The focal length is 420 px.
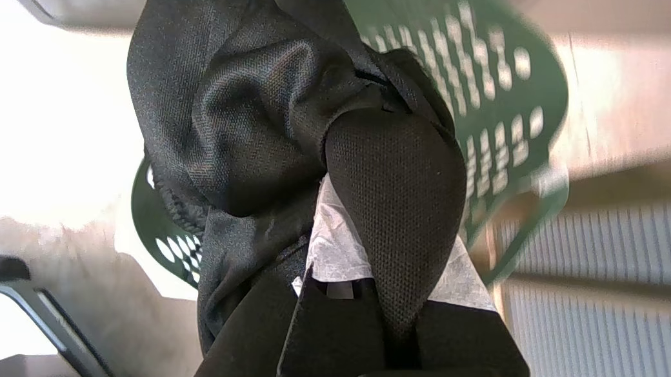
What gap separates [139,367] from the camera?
1.867 feet

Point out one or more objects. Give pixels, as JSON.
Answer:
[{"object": "clothes", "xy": [263, 113]}]

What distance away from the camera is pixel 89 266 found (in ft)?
1.891

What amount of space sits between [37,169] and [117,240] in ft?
0.483

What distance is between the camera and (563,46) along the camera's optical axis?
0.763m

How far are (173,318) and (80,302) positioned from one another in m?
0.124

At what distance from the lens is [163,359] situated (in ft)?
1.888

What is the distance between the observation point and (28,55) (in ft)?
1.965

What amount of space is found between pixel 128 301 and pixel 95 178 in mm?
180

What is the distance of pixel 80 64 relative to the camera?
0.610 meters

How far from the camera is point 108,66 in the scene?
0.617 meters

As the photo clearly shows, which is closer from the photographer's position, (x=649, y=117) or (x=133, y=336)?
(x=133, y=336)

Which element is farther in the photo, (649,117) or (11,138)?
(649,117)

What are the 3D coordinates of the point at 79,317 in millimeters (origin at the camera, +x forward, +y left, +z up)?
(566, 345, -174)

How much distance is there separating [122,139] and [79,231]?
0.141 meters

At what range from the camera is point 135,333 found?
0.574m

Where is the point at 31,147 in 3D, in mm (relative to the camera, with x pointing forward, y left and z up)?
(584, 424, 58)
